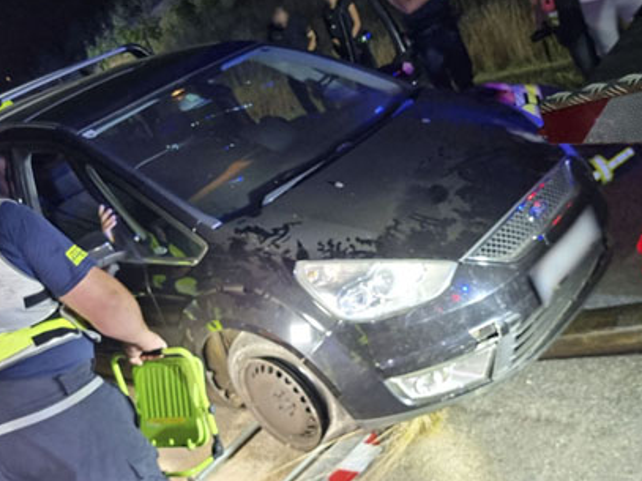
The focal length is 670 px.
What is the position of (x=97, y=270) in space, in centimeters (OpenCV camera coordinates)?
(-72, 10, 211)

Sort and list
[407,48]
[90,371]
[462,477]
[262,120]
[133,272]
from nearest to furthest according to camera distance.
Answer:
[90,371] < [462,477] < [133,272] < [262,120] < [407,48]

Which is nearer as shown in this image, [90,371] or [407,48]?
[90,371]

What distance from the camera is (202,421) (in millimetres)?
2366

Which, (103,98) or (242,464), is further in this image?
(103,98)

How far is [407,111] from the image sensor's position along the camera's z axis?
3.62 metres

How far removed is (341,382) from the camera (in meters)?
2.69

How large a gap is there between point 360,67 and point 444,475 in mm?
2510

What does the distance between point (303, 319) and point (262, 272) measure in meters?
0.28

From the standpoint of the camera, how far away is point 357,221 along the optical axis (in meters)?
2.86

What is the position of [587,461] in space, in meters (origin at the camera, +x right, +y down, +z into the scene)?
(1.01, 0.84, 2.57)

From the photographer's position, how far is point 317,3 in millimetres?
15094

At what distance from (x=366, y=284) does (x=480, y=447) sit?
34.5 inches

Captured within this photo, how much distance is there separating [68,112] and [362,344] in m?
2.17

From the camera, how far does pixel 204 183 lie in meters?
3.29

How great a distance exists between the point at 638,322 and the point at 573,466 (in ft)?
2.84

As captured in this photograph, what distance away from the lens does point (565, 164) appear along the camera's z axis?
10.3 ft

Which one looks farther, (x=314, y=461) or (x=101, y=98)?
(x=101, y=98)

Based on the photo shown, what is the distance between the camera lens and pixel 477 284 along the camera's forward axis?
2648 mm

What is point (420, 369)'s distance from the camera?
8.64 feet

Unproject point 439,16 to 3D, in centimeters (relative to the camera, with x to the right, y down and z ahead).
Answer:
(106, -202, 611)

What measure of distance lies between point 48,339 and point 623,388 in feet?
7.59

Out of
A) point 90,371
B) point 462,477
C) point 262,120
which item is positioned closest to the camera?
point 90,371
